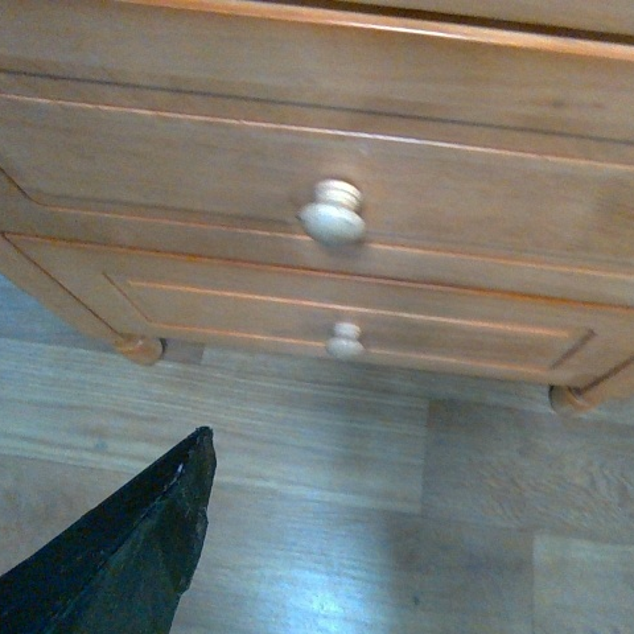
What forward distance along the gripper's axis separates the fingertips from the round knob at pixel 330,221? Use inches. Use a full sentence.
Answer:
Along where the gripper points, the separation between its tips and the round knob at pixel 330,221 is 4.5in.
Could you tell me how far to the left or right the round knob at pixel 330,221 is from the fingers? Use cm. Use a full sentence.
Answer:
Measured left/right from the fingertips, the round knob at pixel 330,221 sits 2.6cm to the left.
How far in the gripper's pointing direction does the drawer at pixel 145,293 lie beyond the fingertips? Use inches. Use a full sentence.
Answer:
Along where the gripper points, the separation between its tips and the drawer at pixel 145,293 is 8.7in.
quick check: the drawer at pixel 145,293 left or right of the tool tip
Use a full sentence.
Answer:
To center on the drawer at pixel 145,293, the arm must translate left.
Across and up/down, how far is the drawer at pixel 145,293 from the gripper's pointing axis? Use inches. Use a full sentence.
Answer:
The alignment correction needed for the drawer at pixel 145,293 in the gripper frame is 6.1in to the left and 3.2in down.
